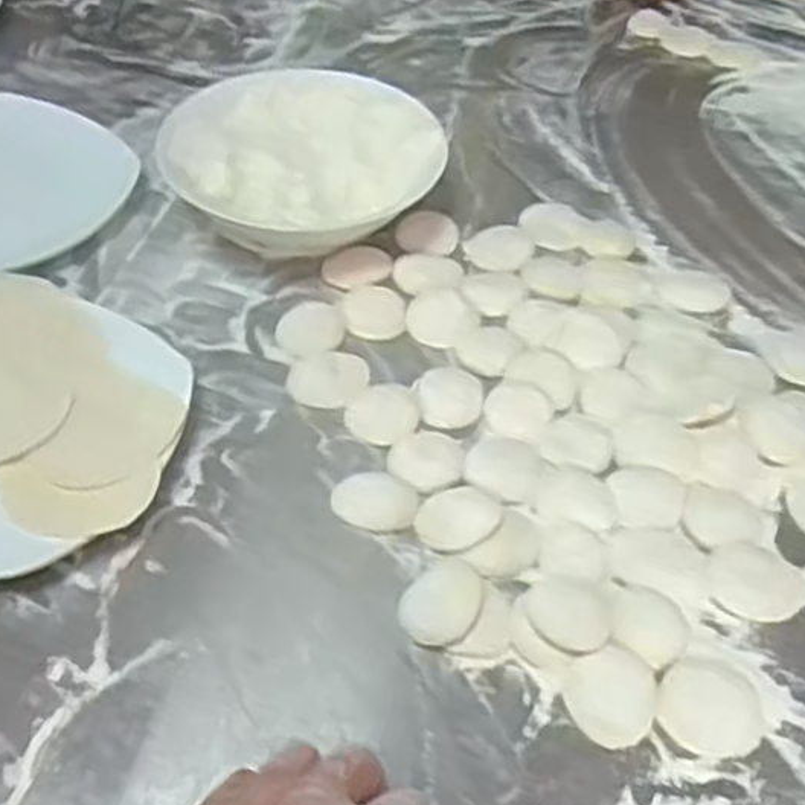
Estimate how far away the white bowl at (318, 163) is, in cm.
68.8
